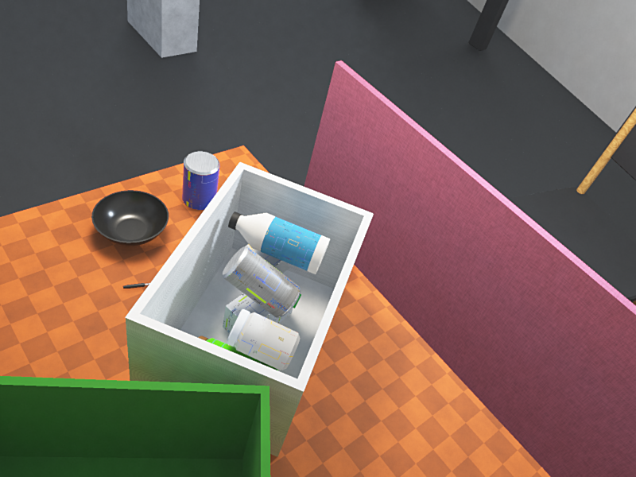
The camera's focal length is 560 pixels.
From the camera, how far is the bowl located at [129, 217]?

1163 millimeters

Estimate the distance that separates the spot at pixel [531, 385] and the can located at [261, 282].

738 millimeters

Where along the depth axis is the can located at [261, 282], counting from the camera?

913 millimeters

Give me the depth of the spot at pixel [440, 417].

1002 millimeters

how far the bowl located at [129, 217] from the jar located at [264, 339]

464 millimeters

